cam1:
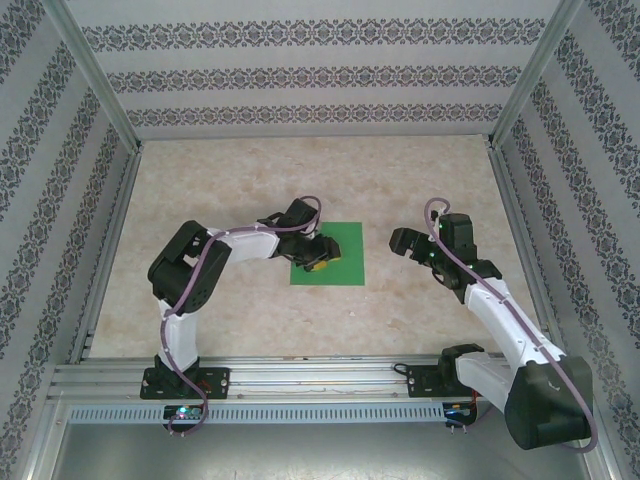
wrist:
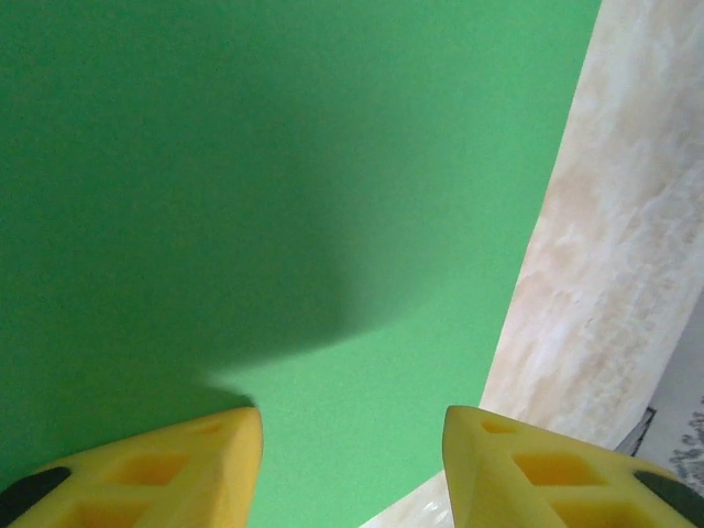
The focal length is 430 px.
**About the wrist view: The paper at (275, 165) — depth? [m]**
About 0.073 metres from the camera.

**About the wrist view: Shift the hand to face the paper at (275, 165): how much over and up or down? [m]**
0.012 metres left and 0.055 metres up, roughly.

